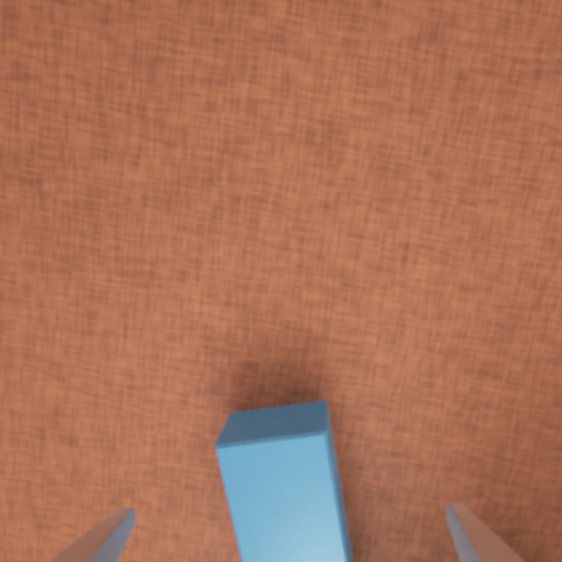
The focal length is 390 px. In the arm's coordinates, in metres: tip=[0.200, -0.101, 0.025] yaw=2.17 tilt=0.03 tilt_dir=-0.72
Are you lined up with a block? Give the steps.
Block: at (284, 485)
Spot straight below the gripper: (306, 391)
Gap right in the picture ≈ -0.008 m
Gap up in the picture ≈ -0.029 m
Picture right, in the arm's axes = (cos(yaw), sin(yaw)) = (cos(2.17), sin(2.17)) = (-0.564, 0.826)
Picture up, in the arm's axes = (-sin(yaw), cos(yaw)) = (-0.826, -0.564)
Move = gap right × picture right + gap up × picture up = -0.008 × (-0.564, 0.826) + (-0.029) × (-0.826, -0.564) = (0.028, 0.010) m
Target = tip + move = (0.200, -0.101) + (0.028, 0.010) = (0.228, -0.091) m
Length of the move = √(0.028² + 0.010²) = 0.030 m
Lined up (within 0.02 m)? 0.030 ≥ 0.02, so no
